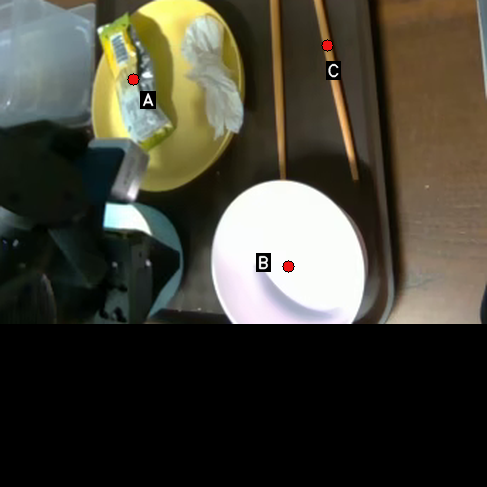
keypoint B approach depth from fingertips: 215 mm
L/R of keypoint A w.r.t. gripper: left
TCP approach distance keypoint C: 287 mm
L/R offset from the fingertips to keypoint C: right: 52 mm
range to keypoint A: 432 mm
